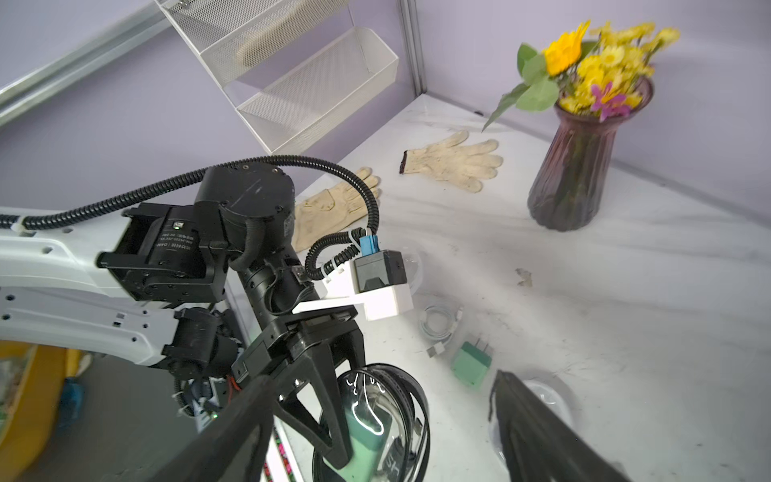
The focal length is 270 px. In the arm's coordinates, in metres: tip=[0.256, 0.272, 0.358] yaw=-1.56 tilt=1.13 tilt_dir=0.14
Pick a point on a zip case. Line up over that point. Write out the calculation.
Zip case: at (416, 420)
Going straight down, the gripper lands at: (432, 425)
Gap right in the picture ~ -0.011 m
Gap up in the picture ~ 0.003 m
Picture right, in the arm's axes = (cos(yaw), sin(yaw)) = (cos(-1.56), sin(-1.56)) = (0.011, -1.000)
Picture up, in the arm's axes = (-sin(yaw), cos(yaw)) = (1.000, 0.011)
Move = gap right * picture right + gap up * picture up = -0.011 * (0.011, -1.000) + 0.003 * (1.000, 0.011) = (0.003, 0.011) m
Target = tip + move = (0.256, 0.272) + (0.003, 0.011) = (0.259, 0.283) m
Length of the move = sqrt(0.003**2 + 0.011**2) = 0.011 m
Lined up before moving (within 0.02 m)? 0.011 < 0.02, so yes
